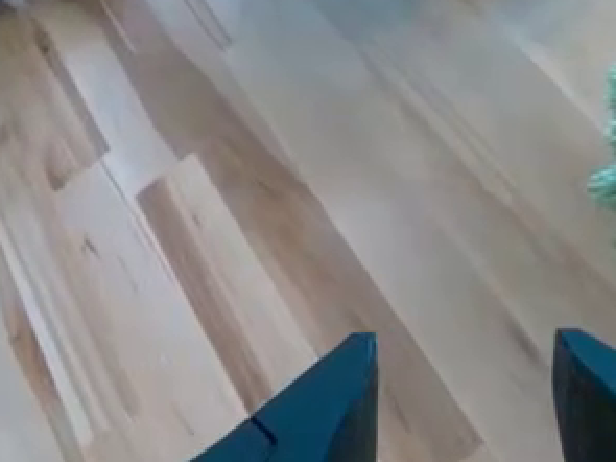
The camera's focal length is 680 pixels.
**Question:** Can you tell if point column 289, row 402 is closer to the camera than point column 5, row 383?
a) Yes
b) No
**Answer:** a

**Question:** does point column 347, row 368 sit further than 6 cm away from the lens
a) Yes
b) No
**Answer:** a

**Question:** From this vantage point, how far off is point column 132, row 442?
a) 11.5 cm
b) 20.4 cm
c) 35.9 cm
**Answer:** c

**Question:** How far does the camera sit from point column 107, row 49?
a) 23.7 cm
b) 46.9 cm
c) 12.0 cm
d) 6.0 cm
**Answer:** b

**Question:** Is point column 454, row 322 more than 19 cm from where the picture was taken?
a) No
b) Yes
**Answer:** b

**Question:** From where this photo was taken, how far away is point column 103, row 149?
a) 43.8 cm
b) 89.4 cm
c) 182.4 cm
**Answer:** a

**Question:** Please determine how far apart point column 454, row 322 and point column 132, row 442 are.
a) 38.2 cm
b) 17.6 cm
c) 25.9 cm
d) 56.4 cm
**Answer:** b

